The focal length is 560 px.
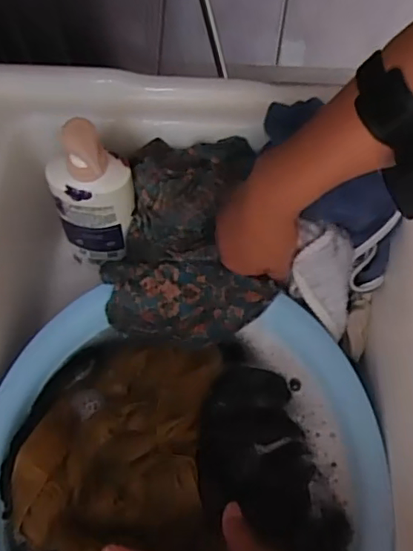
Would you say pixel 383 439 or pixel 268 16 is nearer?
pixel 383 439

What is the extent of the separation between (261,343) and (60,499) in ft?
0.751

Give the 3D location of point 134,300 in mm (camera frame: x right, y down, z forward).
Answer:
(-71, 24, 552)

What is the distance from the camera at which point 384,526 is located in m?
0.493

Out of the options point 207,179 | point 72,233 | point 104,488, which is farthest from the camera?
point 72,233

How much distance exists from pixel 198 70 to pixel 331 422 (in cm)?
116.5

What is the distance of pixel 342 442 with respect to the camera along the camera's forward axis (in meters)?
0.522

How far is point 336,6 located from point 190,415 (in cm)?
125.2

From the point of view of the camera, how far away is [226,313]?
550 millimetres

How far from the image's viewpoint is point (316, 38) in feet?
4.900

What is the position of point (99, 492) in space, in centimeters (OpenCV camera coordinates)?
(-9.3, 18.7, 49.6)

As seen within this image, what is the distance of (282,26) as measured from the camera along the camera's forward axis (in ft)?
4.678

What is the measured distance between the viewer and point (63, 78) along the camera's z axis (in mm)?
555

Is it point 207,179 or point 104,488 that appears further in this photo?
point 207,179

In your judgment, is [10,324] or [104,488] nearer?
[104,488]

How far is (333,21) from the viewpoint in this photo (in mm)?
1451

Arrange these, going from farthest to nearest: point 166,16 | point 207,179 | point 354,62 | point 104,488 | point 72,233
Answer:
point 354,62
point 166,16
point 72,233
point 207,179
point 104,488

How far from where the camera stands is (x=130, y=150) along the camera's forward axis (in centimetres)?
57.9

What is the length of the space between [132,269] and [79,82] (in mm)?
197

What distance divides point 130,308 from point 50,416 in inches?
4.91

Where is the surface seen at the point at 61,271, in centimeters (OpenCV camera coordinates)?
(-17.7, -0.6, 68.1)

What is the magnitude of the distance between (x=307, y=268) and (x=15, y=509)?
32.5 cm

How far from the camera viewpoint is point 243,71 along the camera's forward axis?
1.462m
